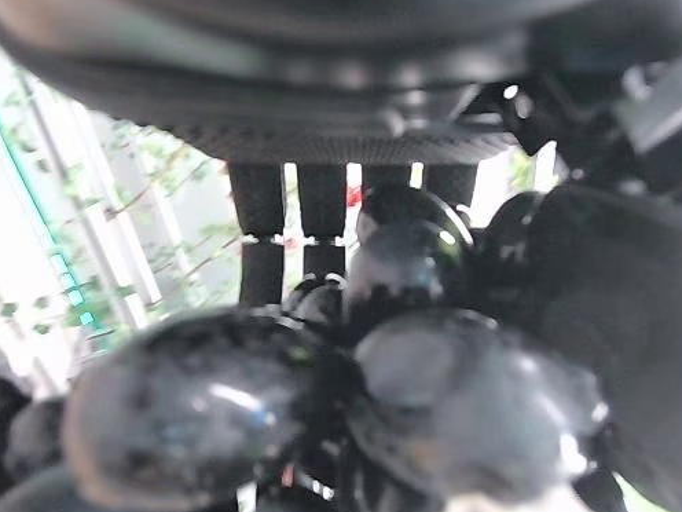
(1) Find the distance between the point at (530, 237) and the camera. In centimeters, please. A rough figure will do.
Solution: about 7 centimeters
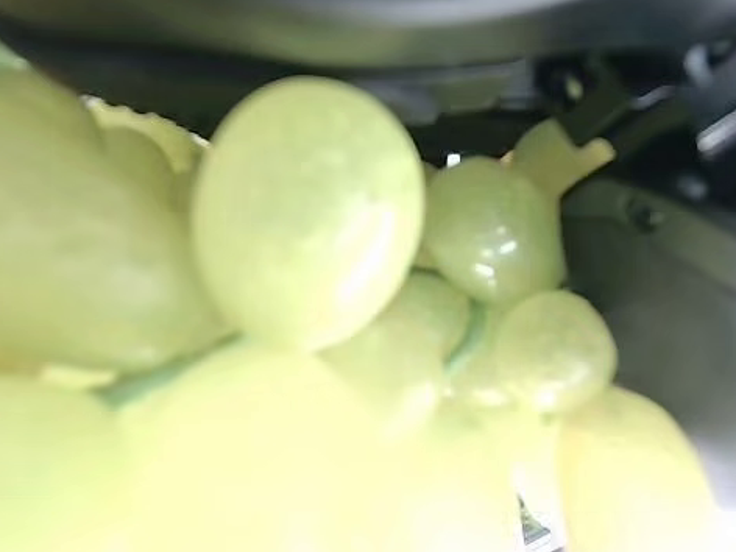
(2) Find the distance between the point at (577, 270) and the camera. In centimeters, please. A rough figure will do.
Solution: about 7 centimeters
